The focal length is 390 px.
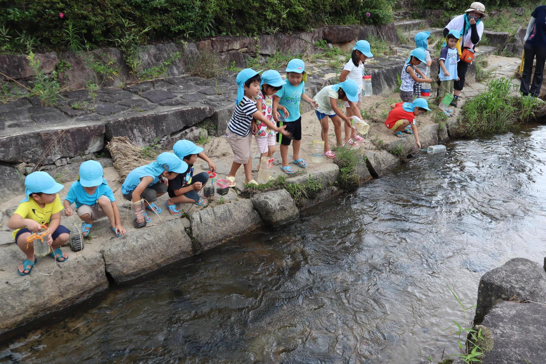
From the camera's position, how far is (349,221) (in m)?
4.60

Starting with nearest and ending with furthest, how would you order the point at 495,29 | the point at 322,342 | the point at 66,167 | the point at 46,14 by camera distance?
the point at 322,342
the point at 66,167
the point at 46,14
the point at 495,29

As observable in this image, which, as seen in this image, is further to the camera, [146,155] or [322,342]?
[146,155]

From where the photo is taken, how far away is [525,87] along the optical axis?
307 inches

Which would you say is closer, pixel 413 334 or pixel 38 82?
pixel 413 334

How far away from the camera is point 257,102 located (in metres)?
4.37

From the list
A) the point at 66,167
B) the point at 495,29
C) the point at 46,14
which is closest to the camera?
the point at 66,167

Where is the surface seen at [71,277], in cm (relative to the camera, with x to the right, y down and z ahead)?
(-165, 79, 323)

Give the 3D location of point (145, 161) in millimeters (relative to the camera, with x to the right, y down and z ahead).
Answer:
(-1476, -241, 4570)

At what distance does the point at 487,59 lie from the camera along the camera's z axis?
399 inches

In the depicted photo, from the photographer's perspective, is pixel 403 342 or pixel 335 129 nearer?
pixel 403 342

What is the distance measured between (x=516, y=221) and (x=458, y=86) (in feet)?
12.2

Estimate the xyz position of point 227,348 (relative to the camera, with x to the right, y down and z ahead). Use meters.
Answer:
(-0.34, 1.25, 2.96)

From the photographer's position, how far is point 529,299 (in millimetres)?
2654

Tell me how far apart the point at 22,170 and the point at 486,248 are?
4883 mm

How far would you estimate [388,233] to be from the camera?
436 cm

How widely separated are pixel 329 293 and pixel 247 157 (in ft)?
5.76

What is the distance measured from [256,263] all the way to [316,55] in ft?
18.9

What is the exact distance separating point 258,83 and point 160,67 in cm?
280

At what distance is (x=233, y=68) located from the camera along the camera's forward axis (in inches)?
279

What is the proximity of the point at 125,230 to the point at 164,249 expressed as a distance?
1.31 feet

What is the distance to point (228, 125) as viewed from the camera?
14.3 feet

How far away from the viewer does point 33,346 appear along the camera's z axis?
2.91m
